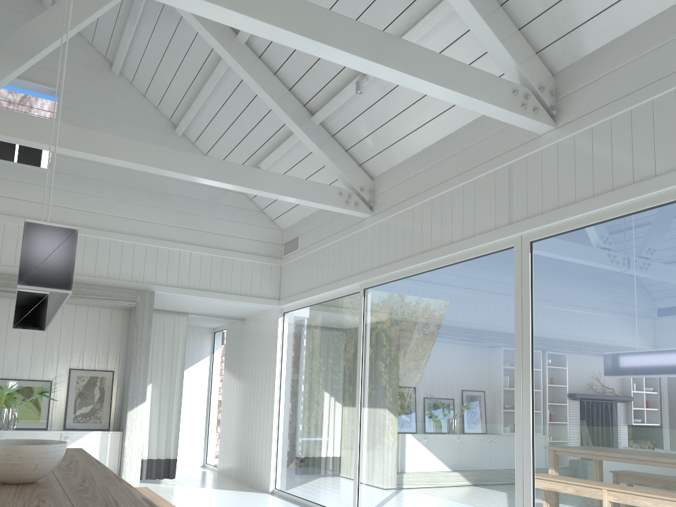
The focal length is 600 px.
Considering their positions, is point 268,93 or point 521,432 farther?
point 268,93

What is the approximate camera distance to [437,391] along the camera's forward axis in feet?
15.8

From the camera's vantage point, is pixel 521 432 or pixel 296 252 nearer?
pixel 521 432

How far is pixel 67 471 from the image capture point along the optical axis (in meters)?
3.13

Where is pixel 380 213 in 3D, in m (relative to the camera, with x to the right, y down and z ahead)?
(0.42, -0.39, 5.99)

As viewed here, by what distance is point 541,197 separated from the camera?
13.7 ft

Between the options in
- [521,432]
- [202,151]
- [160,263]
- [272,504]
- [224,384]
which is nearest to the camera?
[521,432]

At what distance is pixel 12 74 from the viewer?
15.6 ft

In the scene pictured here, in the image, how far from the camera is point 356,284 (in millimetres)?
6238

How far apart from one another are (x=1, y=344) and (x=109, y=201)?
2014 millimetres

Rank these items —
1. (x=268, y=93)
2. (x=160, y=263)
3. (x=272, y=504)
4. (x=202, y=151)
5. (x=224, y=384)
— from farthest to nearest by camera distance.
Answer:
(x=224, y=384) > (x=202, y=151) > (x=160, y=263) > (x=272, y=504) > (x=268, y=93)

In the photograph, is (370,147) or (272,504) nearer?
(370,147)

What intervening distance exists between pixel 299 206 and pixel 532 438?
4397mm

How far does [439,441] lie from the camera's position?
4.69 meters

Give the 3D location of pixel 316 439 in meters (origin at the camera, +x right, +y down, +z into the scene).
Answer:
(-0.24, 2.11, 6.60)

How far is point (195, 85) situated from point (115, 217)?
179 centimetres

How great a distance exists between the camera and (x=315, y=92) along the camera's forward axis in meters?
5.79

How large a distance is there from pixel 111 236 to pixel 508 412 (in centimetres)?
502

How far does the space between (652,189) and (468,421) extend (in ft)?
6.81

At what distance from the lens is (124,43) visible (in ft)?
22.6

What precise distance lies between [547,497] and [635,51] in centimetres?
280

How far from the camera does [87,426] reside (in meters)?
6.75

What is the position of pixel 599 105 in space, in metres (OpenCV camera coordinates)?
(1.64, -0.92, 3.86)
